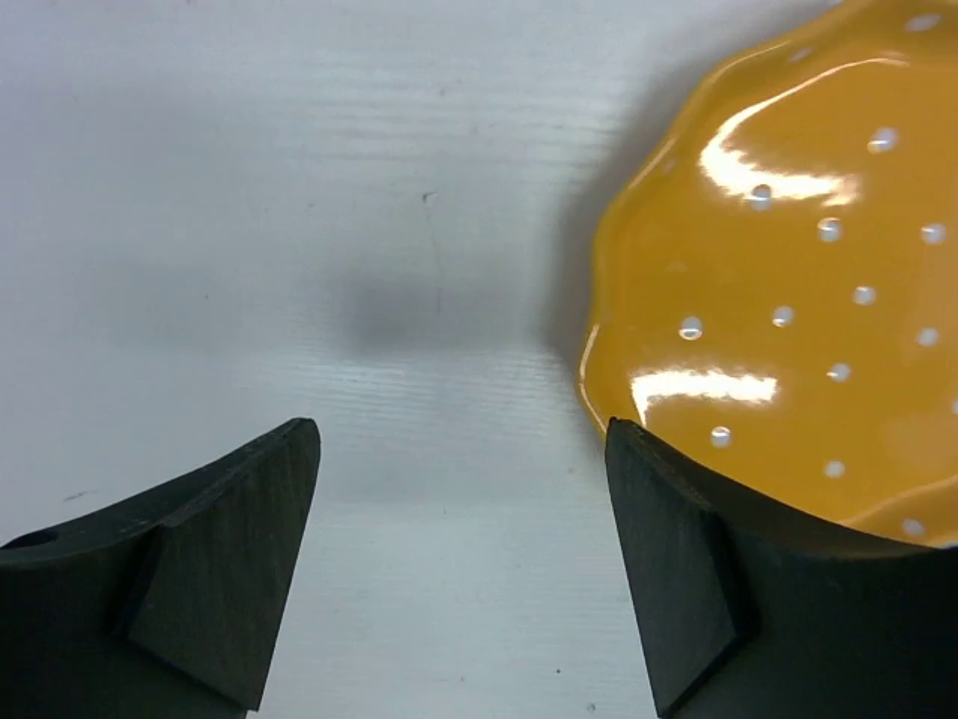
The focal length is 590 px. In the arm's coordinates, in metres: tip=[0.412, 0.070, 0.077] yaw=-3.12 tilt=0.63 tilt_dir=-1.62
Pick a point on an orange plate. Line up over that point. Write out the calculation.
Orange plate: at (779, 270)
Spot straight below the gripper: (458, 368)
Offset right in the image ≈ 0.109 m
Offset up in the image ≈ 0.034 m
Image right, in the arm's axes = (cos(yaw), sin(yaw)) = (cos(-3.12), sin(-3.12)) = (-1.000, -0.022)
Image up, in the arm's axes = (-sin(yaw), cos(yaw)) = (0.022, -1.000)
Move = offset right × image right + offset up × image up = 0.109 × (-1.000, -0.022) + 0.034 × (0.022, -1.000) = (-0.108, -0.036) m
Target = tip + move = (0.412, 0.070) + (-0.108, -0.036) = (0.304, 0.034) m
Length of the move = √((-0.108)² + (-0.036)²) = 0.114 m
Lined up before the move (within 0.02 m)? 0.114 ≥ 0.02, so no
